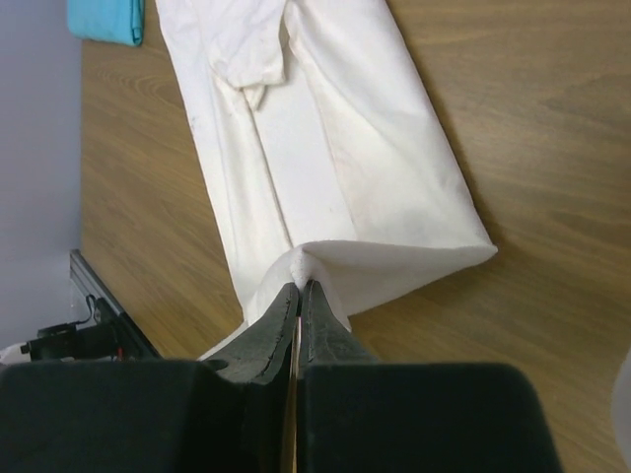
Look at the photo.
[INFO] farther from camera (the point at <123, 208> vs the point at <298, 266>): the point at <123, 208>
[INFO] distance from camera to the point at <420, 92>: 25.5 centimeters
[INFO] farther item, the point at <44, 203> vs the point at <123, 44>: the point at <44, 203>
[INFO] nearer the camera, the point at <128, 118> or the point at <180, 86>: the point at <180, 86>
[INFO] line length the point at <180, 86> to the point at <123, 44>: 19.8 centimeters
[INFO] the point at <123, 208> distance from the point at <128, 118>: 14.8 centimeters
